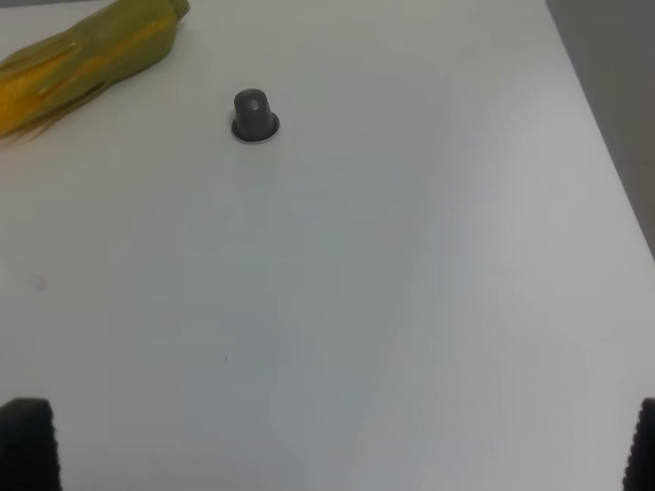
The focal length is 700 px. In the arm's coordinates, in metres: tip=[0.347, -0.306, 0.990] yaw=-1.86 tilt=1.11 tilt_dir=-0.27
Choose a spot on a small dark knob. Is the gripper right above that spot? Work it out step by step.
Small dark knob: pixel (256, 125)
Going straight down, the gripper lands: below the picture
Error right in the picture ~ -0.054 m
Error up in the picture ~ 0.366 m
Picture right, in the arm's axes = (cos(yaw), sin(yaw)) = (cos(-1.86), sin(-1.86)) = (-0.285, -0.958)
Picture up, in the arm's axes = (-sin(yaw), cos(yaw)) = (0.958, -0.285)
Move = error right * picture right + error up * picture up = -0.054 * (-0.285, -0.958) + 0.366 * (0.958, -0.285) = (0.366, -0.053) m
New position = tip + move = (0.347, -0.306) + (0.366, -0.053) = (0.713, -0.359) m
Distance to move = sqrt(0.366**2 + (-0.053)**2) = 0.370 m
Lined up (within 0.02 m)? 0.370 >= 0.02, so no
